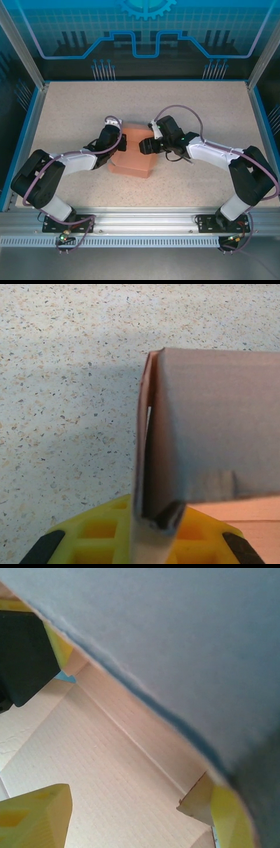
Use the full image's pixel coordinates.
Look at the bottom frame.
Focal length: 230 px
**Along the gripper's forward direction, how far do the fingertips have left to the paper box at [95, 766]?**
59 mm

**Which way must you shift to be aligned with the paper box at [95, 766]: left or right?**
left

